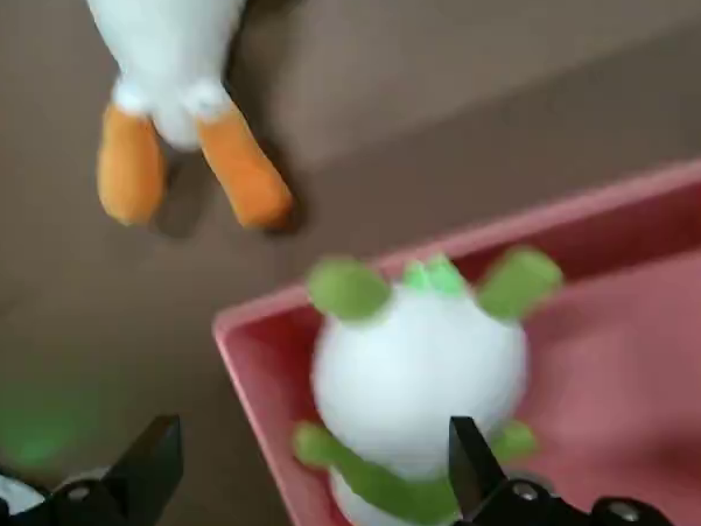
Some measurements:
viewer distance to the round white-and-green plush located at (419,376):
20.8 centimeters
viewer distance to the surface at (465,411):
21.2 centimeters
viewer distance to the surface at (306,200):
34.9 centimeters
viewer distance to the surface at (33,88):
36.7 centimeters
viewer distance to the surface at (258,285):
37.0 centimeters
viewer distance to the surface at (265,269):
36.6 centimeters
